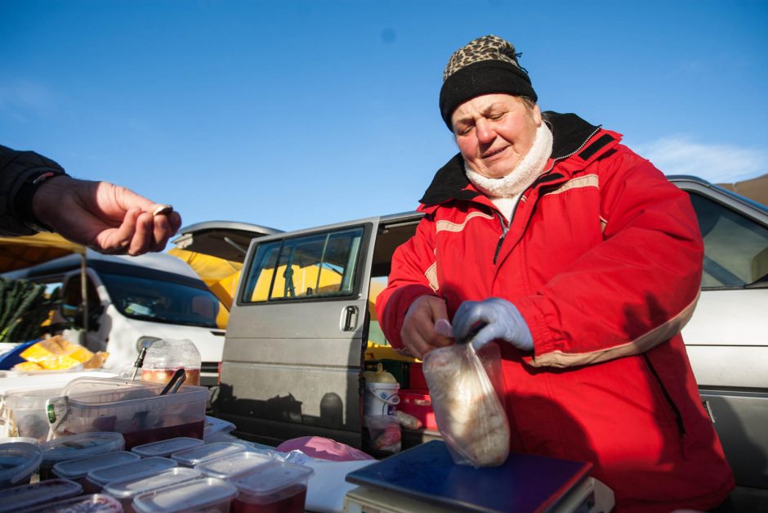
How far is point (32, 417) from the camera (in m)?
1.497
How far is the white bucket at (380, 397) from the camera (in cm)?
346.7
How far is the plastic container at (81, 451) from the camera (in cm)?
116.9
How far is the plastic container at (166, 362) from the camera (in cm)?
212.3
